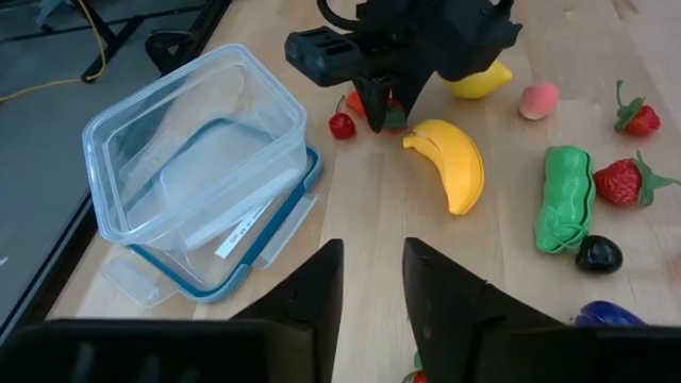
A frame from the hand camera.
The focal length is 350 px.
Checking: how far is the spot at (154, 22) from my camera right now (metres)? 2.635 m
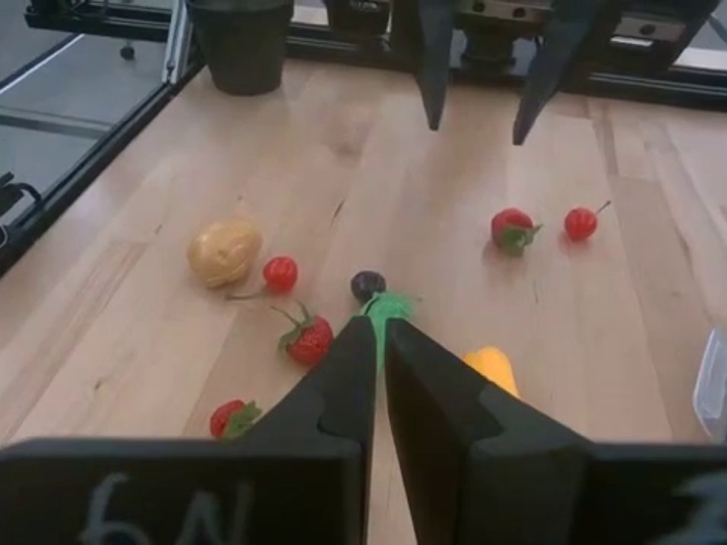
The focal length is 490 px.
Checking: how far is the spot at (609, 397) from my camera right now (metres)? 0.320 m
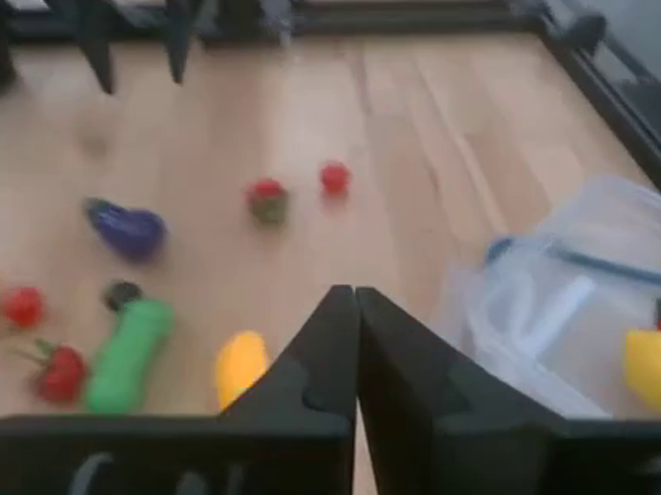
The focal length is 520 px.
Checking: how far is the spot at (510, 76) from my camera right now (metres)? 0.589 m
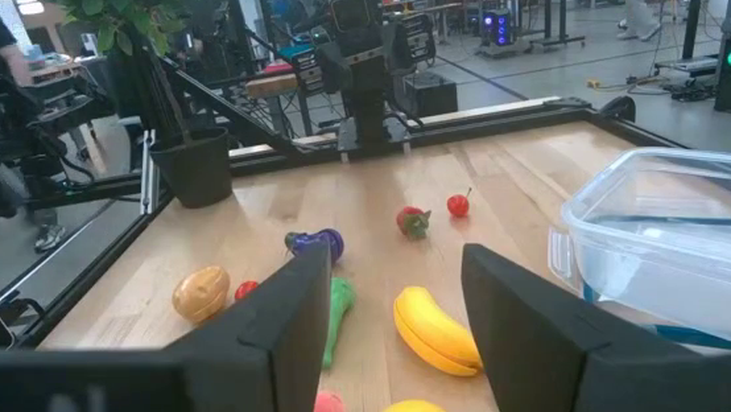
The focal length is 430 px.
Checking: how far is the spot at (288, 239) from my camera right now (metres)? 0.468 m
